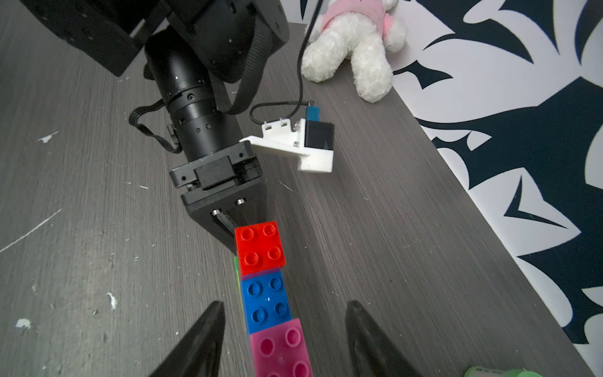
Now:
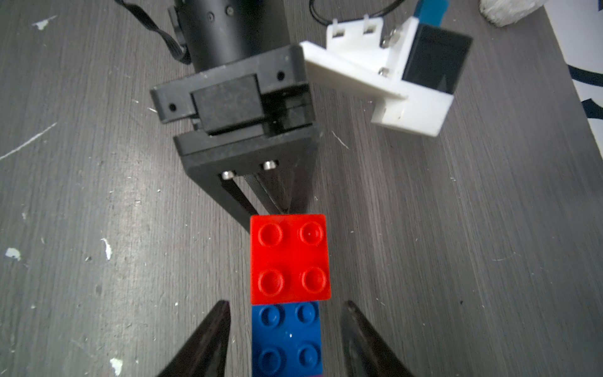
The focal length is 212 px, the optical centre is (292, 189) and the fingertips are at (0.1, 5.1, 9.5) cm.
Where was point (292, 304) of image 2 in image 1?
[266, 276]
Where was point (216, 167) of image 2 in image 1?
[209, 208]
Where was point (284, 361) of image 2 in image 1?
[266, 314]
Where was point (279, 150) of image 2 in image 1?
[245, 192]
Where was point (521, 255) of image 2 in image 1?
[420, 240]
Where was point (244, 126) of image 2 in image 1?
[224, 182]
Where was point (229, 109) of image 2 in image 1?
[216, 174]
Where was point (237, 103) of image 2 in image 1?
[220, 170]
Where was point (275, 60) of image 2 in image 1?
[237, 148]
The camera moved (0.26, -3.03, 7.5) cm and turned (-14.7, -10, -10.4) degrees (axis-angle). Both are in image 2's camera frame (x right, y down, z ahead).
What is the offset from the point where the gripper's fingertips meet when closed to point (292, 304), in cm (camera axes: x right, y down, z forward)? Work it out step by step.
In image 1: (266, 276)
Lens distortion: small
Corrected for the turn = (266, 276) rotated by (14.7, 10, 10.4) degrees = (294, 215)
Shift in y = 215 - 304 = -89 px
Pixels from centre = 215 - 189 = 26 px
Depth = (focal length * move down - pixels from centre * move ahead) / shift = (212 * (-3.03) - 26 * 7.5) / (-89) = (-642.36 - 195) / (-89) = -837.36 / (-89) = 9.4 cm
Right of the camera ≈ 0.0 cm
Down from the camera ≈ 4.7 cm
From the fingertips = (right, down, depth) - fingertips = (0.0, 4.7, 9.4) - (0.1, 5.1, 9.5) = (-0.1, -0.4, -0.1) cm
Between the fingers? yes
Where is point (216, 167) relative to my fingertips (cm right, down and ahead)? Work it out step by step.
In image 1: (209, 208)
Lens distortion: small
Corrected for the turn = (209, 208) rotated by (14.7, 10, 10.4) degrees = (251, 142)
Shift in x = 251 - 216 = 35 px
Pixels from centre = 251 - 292 = -41 px
Depth = (focal length * move right - pixels from centre * move ahead) / shift = (212 * 0.26 - (-41) * 7.5) / 35 = (55.12 - (-307.5)) / 35 = 362.62 / 35 = 10.4 cm
Right of the camera = (x - centre x) * depth / focal length = (216 - 292) * 10.4 / 212 = -3.7 cm
Down from the camera = (y - centre y) * depth / focal length = (167 - 189) * 10.4 / 212 = -1.1 cm
From the fingertips = (right, down, depth) - fingertips = (-3.7, -1.1, 10.4) - (0.1, 5.1, 9.5) = (-3.8, -6.2, 0.9) cm
Between the fingers? no
